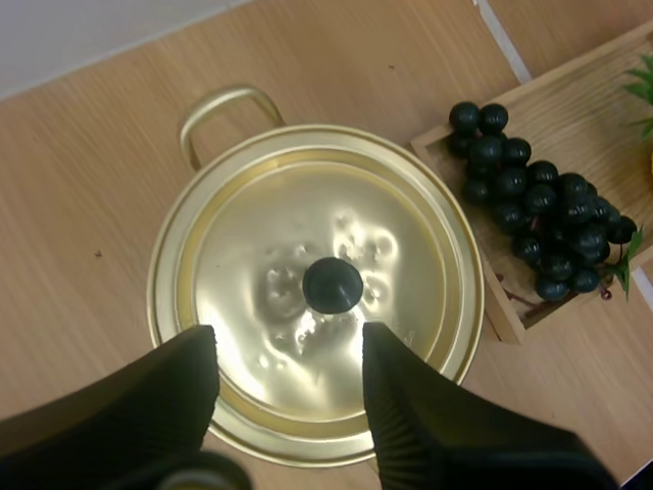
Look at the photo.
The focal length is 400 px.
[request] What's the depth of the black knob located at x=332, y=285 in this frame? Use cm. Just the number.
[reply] 17.5
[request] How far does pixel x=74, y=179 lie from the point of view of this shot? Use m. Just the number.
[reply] 0.255
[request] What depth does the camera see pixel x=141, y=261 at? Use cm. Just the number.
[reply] 25.7
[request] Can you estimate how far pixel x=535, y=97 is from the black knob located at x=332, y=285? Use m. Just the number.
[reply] 0.249
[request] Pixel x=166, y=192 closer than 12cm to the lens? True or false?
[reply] False.
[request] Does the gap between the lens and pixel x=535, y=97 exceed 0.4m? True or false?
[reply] False.
